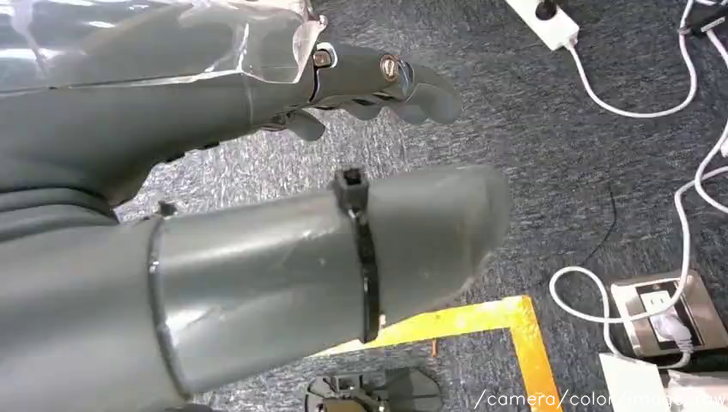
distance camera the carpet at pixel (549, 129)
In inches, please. 26.4
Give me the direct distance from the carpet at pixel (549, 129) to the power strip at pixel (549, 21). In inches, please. 8.8
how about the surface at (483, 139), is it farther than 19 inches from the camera yes
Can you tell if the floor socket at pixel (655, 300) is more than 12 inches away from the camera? yes
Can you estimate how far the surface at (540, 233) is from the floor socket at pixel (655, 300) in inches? 7.3
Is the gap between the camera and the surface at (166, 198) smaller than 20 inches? no
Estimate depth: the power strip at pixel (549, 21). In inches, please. 27.9
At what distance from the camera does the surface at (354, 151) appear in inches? 30.5
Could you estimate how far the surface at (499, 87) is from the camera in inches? 28.4
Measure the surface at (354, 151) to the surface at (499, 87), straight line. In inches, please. 12.5
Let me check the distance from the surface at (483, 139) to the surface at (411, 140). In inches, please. 5.5
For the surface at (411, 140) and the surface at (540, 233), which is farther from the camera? surface at (411, 140)
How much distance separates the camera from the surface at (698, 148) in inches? 23.2
